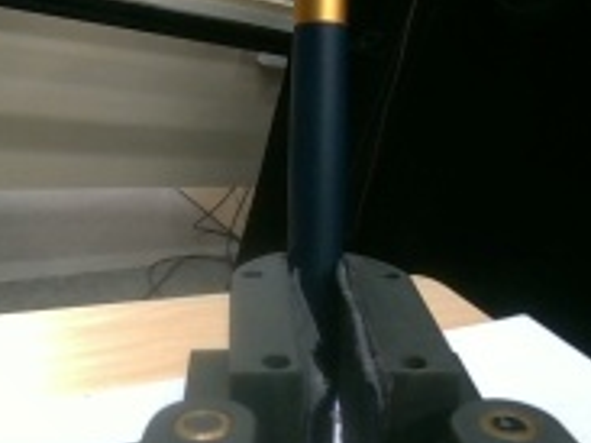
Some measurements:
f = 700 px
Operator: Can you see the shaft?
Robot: Yep
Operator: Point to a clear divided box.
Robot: This photo doesn't show any clear divided box.
